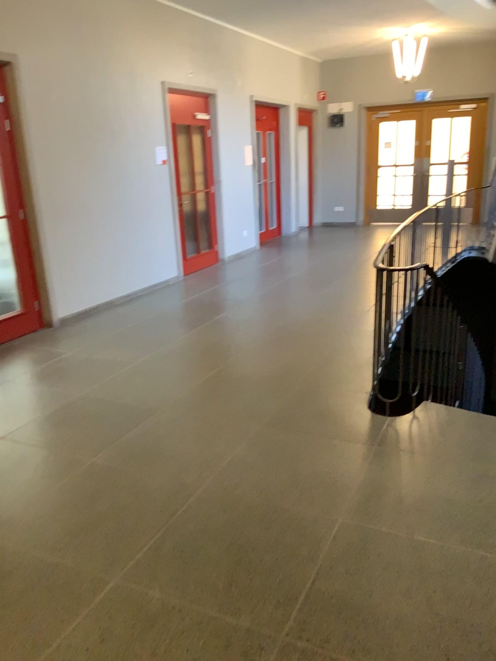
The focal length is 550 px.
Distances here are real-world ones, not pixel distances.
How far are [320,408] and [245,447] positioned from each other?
657 millimetres

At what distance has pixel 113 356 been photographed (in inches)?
179

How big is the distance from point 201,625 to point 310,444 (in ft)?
4.27

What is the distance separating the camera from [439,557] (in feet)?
7.00

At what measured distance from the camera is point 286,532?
233cm

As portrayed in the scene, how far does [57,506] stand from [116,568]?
0.57 metres

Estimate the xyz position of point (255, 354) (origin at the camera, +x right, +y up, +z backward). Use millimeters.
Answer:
(72, -249, -4477)

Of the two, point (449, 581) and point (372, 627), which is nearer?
point (372, 627)

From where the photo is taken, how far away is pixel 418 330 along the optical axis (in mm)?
3387

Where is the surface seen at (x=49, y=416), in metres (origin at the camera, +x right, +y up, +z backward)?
(-1.26, -0.59, -3.50)

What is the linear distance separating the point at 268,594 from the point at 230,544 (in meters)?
0.31

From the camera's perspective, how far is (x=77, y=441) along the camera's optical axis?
10.4 feet

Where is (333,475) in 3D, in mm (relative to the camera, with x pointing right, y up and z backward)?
(428, -753, -2727)

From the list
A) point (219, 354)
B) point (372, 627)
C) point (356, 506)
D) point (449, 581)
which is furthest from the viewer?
point (219, 354)

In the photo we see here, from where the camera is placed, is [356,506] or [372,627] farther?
[356,506]

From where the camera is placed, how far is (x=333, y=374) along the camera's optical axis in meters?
4.00

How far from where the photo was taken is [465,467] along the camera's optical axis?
274cm

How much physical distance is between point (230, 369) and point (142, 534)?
1922 millimetres

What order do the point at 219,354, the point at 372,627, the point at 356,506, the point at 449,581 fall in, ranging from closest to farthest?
the point at 372,627, the point at 449,581, the point at 356,506, the point at 219,354

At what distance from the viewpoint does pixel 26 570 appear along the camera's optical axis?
85.2 inches

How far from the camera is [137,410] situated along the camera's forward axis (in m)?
3.54

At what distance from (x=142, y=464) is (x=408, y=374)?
5.36 feet
